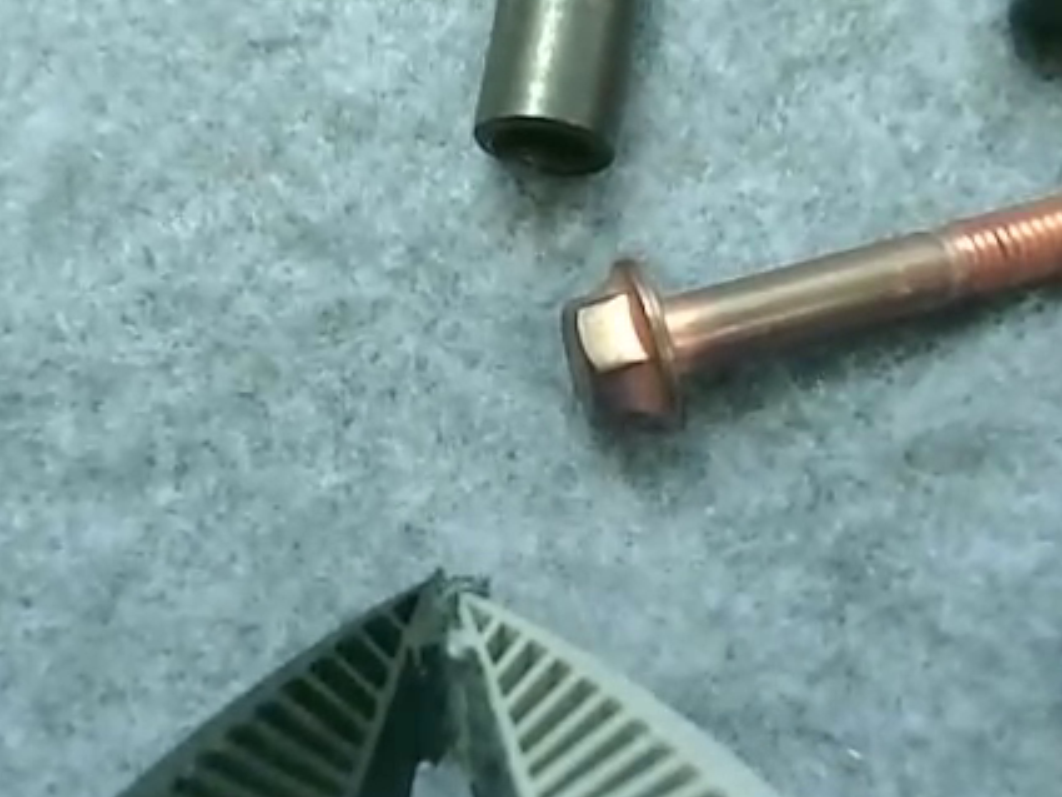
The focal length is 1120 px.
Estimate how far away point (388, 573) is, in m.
0.14
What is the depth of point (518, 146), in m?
0.14
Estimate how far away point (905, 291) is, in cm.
13.3
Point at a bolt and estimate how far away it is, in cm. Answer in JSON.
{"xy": [865, 293], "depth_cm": 13.3}
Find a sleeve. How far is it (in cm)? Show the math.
Position in the image: (565, 16)
Edges: (498, 0), (633, 25)
Size in pixels = √((633 - 498)² + (25 - 0)²) = 137 px
Physical size ≈ 1.7 cm
Distance = focal length × physical size / size in pixels = 1120 × 1.7 / 137 = 13.9 cm
